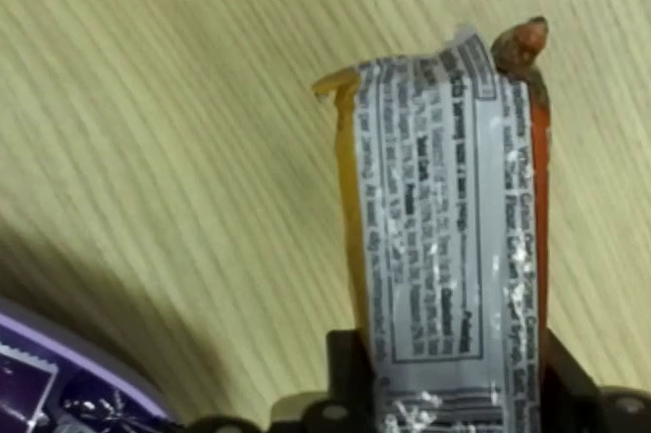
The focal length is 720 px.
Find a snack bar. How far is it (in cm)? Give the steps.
Pixel: (441, 227)
Opposite edges: (355, 306), (545, 271)
Size in pixels = sqrt((545 - 355)^2 + (306 - 271)^2) = 193 px
Real size: about 3.9 cm
Depth = focal length * real size / size in pixels = 720 * 3.9 / 193 = 14.5 cm
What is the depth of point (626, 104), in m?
0.22
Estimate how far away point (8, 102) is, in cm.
21.8
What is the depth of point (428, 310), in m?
0.15
